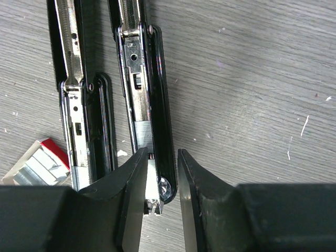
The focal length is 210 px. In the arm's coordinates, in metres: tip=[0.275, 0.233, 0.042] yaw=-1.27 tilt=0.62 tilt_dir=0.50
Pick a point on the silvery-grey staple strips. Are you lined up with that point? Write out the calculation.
Silvery-grey staple strips: pixel (34, 169)
Spot straight below the gripper: (163, 148)
Gap right in the image ≈ -0.131 m
Gap up in the image ≈ -0.034 m
Image right, in the arm's axes = (cos(yaw), sin(yaw)) = (cos(-1.27), sin(-1.27)) = (0.296, -0.955)
Image up, in the arm's axes = (-sin(yaw), cos(yaw)) = (0.955, 0.296)
Move = gap right * image right + gap up * image up = -0.131 * (0.296, -0.955) + (-0.034) * (0.955, 0.296) = (-0.071, 0.115) m
New position = tip + move = (0.275, 0.233) + (-0.071, 0.115) = (0.204, 0.348) m
Length of the move = sqrt((-0.071)^2 + 0.115^2) = 0.135 m
Lined up (within 0.02 m)? 0.135 >= 0.02, so no
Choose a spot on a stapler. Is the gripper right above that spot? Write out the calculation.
Stapler: pixel (143, 89)
Spot straight below the gripper: (163, 148)
Gap right in the image ≈ -0.013 m
Gap up in the image ≈ 0.046 m
Image right, in the arm's axes = (cos(yaw), sin(yaw)) = (cos(-1.27), sin(-1.27)) = (0.296, -0.955)
Image up, in the arm's axes = (-sin(yaw), cos(yaw)) = (0.955, 0.296)
Move = gap right * image right + gap up * image up = -0.013 * (0.296, -0.955) + 0.046 * (0.955, 0.296) = (0.040, 0.026) m
New position = tip + move = (0.275, 0.233) + (0.040, 0.026) = (0.315, 0.259) m
Length of the move = sqrt(0.040^2 + 0.026^2) = 0.048 m
Lined up (within 0.02 m)? 0.048 >= 0.02, so no
